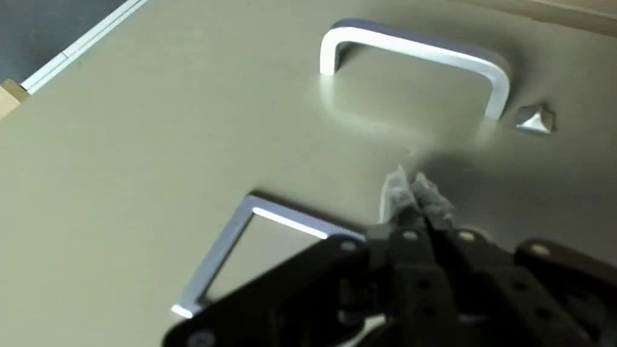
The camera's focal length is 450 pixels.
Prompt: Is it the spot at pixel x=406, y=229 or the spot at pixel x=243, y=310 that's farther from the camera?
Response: spot at pixel x=406, y=229

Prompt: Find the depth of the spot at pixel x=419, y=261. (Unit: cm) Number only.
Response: 11.2

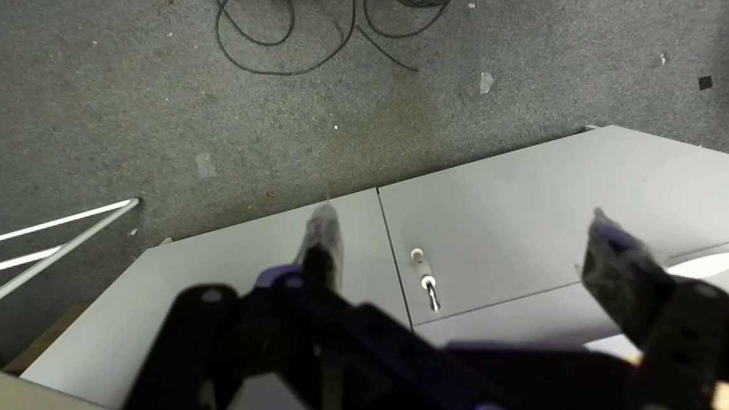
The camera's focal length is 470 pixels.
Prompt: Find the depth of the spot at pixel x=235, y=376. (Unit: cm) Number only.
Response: 10.8

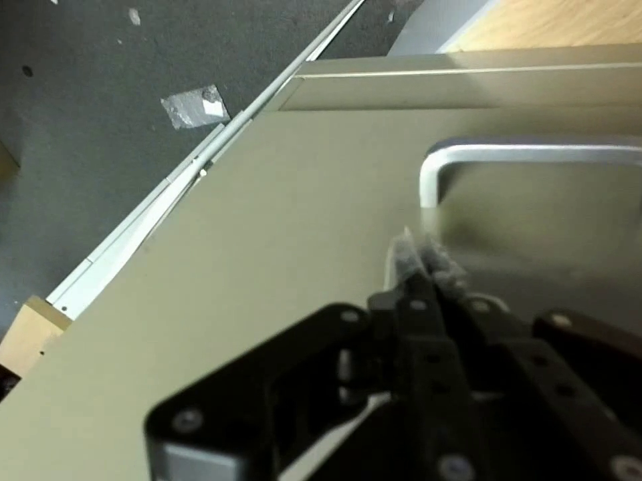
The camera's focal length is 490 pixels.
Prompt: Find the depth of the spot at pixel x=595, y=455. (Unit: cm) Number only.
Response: 7.0

